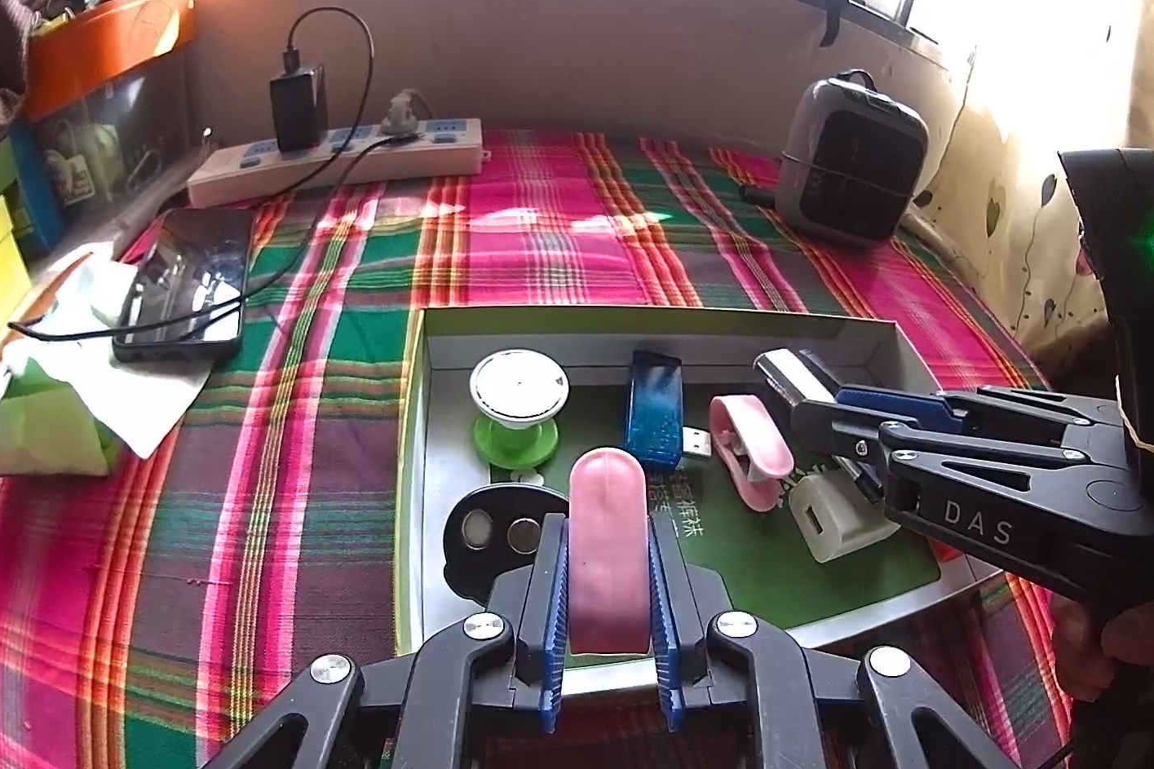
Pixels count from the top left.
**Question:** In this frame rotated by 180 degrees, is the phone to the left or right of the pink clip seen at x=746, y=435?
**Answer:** right

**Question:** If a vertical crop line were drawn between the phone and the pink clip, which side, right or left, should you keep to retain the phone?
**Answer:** left

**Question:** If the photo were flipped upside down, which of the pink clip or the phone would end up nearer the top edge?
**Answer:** the pink clip

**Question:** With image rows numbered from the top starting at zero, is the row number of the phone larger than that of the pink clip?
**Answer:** no

